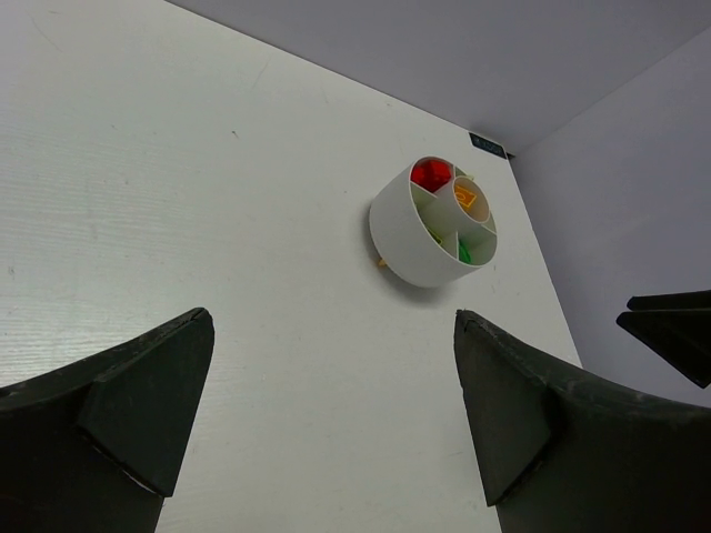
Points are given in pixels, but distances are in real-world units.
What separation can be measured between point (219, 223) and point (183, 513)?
0.829 ft

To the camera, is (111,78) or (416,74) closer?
(111,78)

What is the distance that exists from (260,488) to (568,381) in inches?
13.20

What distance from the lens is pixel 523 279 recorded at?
728 millimetres

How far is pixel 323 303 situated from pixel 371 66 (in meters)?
0.396

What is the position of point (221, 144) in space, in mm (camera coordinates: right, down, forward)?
(-136, -137, 473)

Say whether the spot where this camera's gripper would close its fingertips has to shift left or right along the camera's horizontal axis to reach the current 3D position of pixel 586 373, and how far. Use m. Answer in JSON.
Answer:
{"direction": "right", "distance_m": 0.055}

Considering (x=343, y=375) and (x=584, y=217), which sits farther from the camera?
(x=584, y=217)

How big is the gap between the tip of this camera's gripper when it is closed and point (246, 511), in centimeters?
27.1

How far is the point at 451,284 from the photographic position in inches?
23.99

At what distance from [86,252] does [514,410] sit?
359 millimetres

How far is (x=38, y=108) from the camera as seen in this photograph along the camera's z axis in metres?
0.372

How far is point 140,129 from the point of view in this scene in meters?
0.422

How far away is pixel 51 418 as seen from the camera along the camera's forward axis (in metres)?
0.069

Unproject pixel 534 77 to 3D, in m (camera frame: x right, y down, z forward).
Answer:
(0.317, -0.327, 0.730)

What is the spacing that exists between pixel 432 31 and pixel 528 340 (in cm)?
47.6

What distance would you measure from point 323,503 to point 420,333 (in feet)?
0.747

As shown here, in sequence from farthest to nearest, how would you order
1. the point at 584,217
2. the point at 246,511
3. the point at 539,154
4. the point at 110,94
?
the point at 539,154 → the point at 584,217 → the point at 110,94 → the point at 246,511

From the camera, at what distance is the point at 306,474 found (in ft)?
1.256

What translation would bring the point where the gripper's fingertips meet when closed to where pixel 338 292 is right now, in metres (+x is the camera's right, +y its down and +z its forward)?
(-0.005, 0.008, 0.337)

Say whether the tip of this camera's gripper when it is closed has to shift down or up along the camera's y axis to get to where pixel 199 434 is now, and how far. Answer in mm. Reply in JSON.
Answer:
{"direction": "down", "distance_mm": 114}

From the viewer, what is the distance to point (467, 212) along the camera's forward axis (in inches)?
20.64

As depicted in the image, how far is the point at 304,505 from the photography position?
14.63 inches

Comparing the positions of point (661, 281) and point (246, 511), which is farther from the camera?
point (661, 281)

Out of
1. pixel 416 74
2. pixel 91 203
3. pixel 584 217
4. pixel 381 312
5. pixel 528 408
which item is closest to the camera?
pixel 528 408

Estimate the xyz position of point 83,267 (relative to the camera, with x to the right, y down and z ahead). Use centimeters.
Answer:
(-21.0, -0.3, 34.4)

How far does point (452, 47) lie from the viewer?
646 millimetres
